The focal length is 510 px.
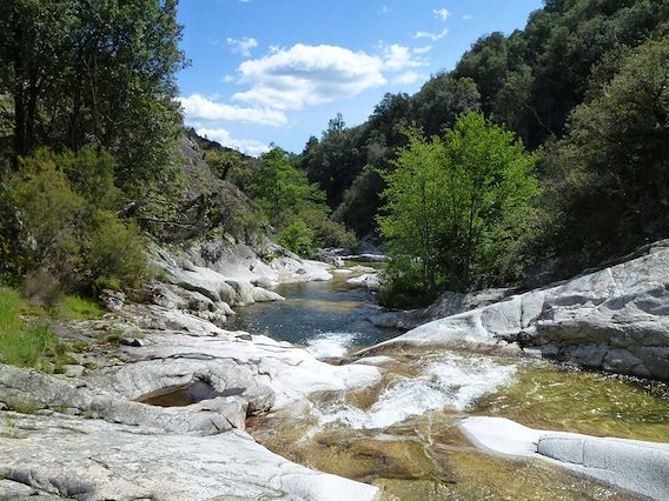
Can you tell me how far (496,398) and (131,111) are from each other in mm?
20153

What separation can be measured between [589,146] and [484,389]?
14956 millimetres

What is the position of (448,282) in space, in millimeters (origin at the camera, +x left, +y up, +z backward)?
(-6403, -1825, -28884)

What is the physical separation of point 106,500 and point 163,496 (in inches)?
25.1

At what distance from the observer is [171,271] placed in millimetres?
26844

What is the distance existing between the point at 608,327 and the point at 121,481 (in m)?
15.2

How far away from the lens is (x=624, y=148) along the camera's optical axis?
22.4 metres

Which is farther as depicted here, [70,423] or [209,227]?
[209,227]

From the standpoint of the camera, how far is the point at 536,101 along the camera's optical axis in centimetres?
7130

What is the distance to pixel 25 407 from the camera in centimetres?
820

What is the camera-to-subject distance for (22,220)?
16.6m

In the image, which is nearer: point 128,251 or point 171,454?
point 171,454

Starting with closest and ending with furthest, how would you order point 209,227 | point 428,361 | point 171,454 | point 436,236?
point 171,454, point 428,361, point 436,236, point 209,227

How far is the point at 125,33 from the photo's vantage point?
22306 millimetres

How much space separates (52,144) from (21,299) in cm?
1112

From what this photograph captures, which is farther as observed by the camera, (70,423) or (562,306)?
(562,306)

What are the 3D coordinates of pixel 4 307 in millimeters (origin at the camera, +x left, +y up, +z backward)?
(7996, -1384, -12600)

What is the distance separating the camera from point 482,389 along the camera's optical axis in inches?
561

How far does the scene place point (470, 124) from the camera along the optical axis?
26.6 metres

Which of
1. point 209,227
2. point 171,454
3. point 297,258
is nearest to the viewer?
point 171,454

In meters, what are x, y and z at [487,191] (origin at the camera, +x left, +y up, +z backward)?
(-8.05, 3.14, -27.04)

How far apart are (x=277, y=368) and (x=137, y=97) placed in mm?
16273

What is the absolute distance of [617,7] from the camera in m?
67.3
